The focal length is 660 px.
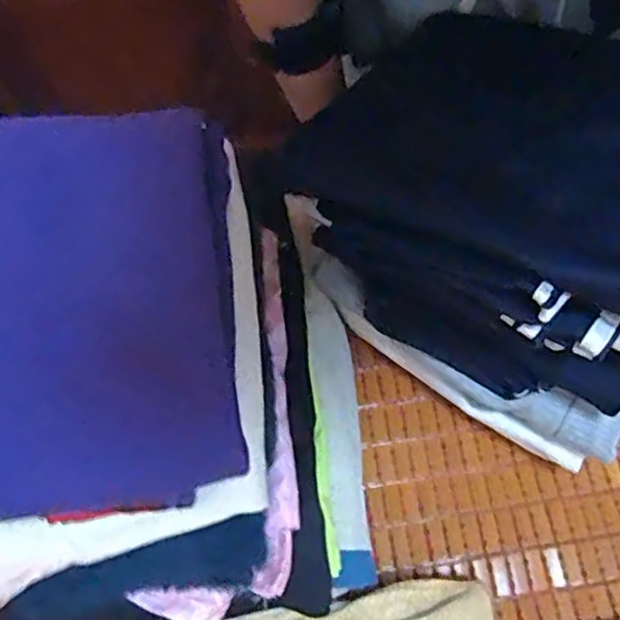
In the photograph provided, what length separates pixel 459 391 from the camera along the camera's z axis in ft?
1.636

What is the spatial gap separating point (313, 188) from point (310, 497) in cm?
19.9

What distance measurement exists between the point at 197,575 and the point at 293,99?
34.4 cm

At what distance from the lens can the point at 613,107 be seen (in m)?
0.423

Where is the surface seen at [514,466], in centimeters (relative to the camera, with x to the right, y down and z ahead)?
(16.7, 12.7, 53.5)

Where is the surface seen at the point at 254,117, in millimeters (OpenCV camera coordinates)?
(-83, -295, 1018)

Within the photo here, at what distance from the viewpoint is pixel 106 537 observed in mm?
372

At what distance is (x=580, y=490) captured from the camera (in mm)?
525

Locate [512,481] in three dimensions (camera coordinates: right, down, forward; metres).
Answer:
(0.164, 0.138, 0.531)

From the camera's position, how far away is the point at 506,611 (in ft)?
1.607

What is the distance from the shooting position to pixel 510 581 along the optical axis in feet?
1.635

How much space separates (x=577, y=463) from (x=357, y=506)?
0.164m

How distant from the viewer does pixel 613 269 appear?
0.344 m

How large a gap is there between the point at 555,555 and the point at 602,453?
11.1cm

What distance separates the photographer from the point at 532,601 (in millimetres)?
492

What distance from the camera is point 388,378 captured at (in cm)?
56.9

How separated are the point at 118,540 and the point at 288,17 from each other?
0.367m
